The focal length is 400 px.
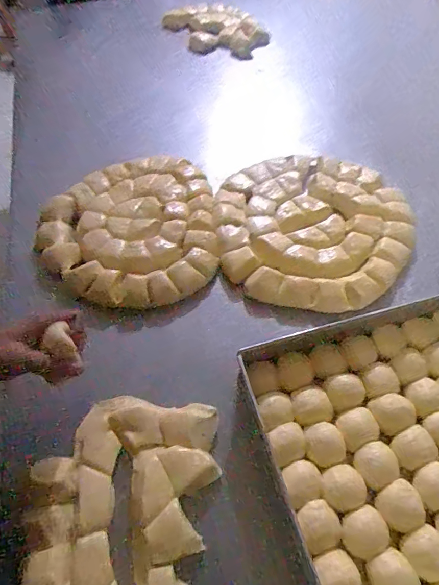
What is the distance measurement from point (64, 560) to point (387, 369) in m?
0.395

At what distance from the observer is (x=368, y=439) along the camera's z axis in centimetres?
43.7

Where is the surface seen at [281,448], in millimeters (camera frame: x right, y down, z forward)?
(66, 168, 428)

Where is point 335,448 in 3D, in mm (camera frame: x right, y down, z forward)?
(124, 168, 430)

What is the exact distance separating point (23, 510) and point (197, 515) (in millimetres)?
169

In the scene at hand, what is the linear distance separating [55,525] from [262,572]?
203 mm

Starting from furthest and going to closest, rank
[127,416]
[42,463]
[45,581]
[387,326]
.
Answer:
[387,326], [127,416], [42,463], [45,581]

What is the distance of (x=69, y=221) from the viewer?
2.085 feet

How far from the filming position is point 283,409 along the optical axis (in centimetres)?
44.7

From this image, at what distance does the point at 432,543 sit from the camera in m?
0.381

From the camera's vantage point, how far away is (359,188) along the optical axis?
654 millimetres

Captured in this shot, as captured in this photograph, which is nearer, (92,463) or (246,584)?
(246,584)

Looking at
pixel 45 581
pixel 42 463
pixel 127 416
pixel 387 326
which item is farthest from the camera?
pixel 387 326

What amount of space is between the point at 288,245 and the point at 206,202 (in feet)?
0.485

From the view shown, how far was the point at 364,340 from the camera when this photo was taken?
19.39 inches

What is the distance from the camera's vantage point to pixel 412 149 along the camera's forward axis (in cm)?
128.3

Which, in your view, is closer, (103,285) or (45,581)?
(45,581)

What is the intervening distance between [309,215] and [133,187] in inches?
11.34

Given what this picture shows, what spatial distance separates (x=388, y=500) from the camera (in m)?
0.402

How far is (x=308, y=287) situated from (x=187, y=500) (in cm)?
30.5

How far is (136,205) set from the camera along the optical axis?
2.066 feet

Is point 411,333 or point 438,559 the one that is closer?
point 438,559

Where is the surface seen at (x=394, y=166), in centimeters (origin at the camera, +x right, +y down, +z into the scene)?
(58.8, -42.5, 134.3)
